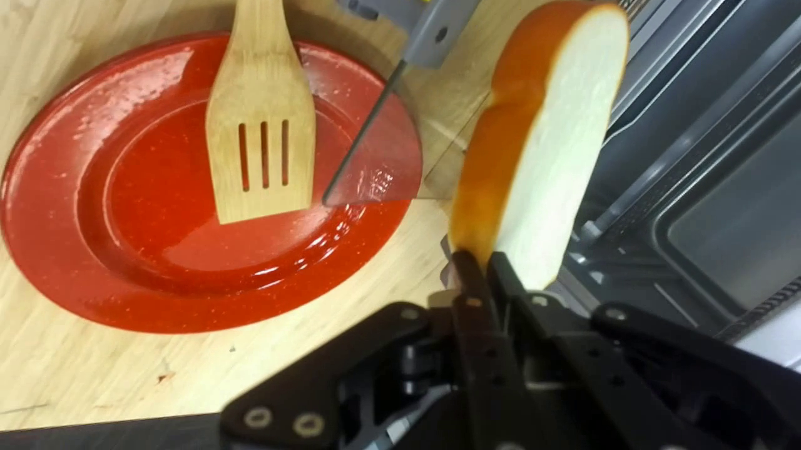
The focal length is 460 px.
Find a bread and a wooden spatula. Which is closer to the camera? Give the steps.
Bread: pixel (551, 144), depth ≈ 17.1 cm
Wooden spatula: pixel (263, 149), depth ≈ 25.8 cm
Comparison: 17.1 < 25.8
Closer to the camera: bread
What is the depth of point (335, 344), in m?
0.11
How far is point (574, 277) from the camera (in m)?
0.33
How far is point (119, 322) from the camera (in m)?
0.33
